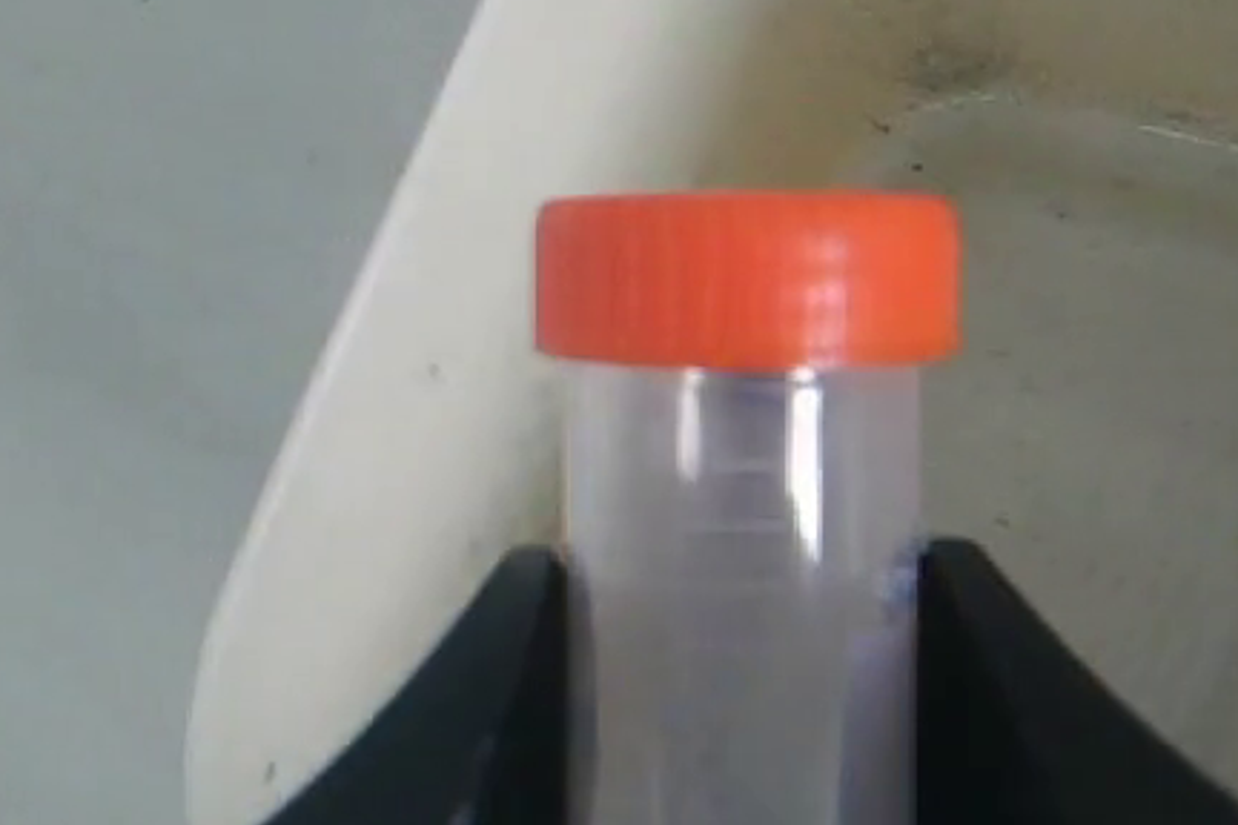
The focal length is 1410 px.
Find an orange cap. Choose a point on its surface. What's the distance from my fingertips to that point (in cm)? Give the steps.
Where the fingertips would meet: pixel (729, 645), depth ≈ 12.0 cm
Orange cap: pixel (746, 279), depth ≈ 9.2 cm
Ahead = object depth - fingertip depth = 9.2 - 12.0 = -2.8 cm
Right of the fingertips ≈ 0.1 cm
Down from the fingertips ≈ -3.1 cm
Straight-line distance = sqrt(ahead^2 + right^2 + down^2) = sqrt((-2.8)^2 + 0.1^2 + (-3.1)^2) = 4.2 cm
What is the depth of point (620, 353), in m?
0.094
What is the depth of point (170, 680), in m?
0.441
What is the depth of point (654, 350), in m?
0.093
